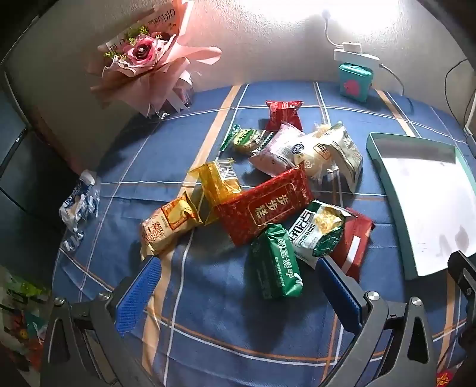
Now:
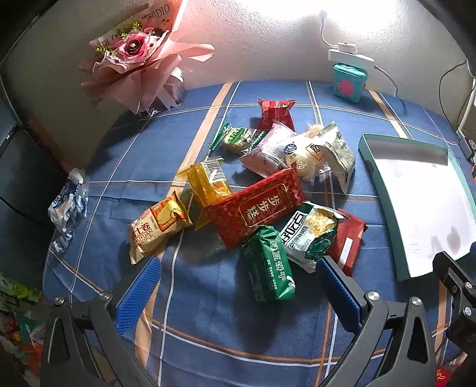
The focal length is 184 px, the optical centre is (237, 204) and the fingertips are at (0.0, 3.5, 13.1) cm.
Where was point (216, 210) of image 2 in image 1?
[225, 209]
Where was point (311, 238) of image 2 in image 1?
[319, 236]
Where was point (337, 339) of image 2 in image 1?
[344, 338]
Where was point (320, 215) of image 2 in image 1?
[327, 213]
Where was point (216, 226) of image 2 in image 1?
[225, 224]
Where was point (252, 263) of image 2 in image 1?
[261, 261]
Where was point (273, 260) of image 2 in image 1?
[281, 257]
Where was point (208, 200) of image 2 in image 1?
[220, 197]
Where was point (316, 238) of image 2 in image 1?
[324, 236]
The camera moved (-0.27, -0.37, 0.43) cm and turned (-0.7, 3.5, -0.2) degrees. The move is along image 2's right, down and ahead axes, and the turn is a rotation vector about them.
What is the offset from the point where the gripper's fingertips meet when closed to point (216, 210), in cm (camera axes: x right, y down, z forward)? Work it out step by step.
Same point in image 1: (225, 209)
Lens distortion: small
Corrected for the turn = (225, 209) rotated by (0.7, -3.5, 0.2) degrees = (214, 207)
Disparity in y = 207 - 210 = -3 px, too small to triangulate
Depth by eye: about 20.4 cm
Right of the camera = (x - centre x) * depth / focal length = (216 - 237) * 20.4 / 184 = -2.3 cm
Down from the camera = (y - centre y) * depth / focal length = (210 - 204) * 20.4 / 184 = 0.7 cm
From the fingertips = (right, down, depth) - fingertips = (-2.3, 0.7, 20.4) - (0.0, 3.5, 13.1) = (-2.3, -2.8, 7.3) cm
If I closed now, would that point be between the fingertips? no
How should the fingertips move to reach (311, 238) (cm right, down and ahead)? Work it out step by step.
Same point in image 1: (319, 236)
Lens distortion: small
Corrected for the turn = (319, 236) rotated by (0.7, -3.5, 0.2) degrees = (306, 233)
Disparity in x = 306 - 311 = -5 px, too small to triangulate
Depth by eye: about 16.3 cm
Right of the camera: about 7.1 cm
Down from the camera: about 3.3 cm
From the fingertips = (right, down, depth) - fingertips = (7.1, 3.3, 16.3) - (0.0, 3.5, 13.1) = (7.1, -0.2, 3.2) cm
If I closed now, would that point be between the fingertips? no
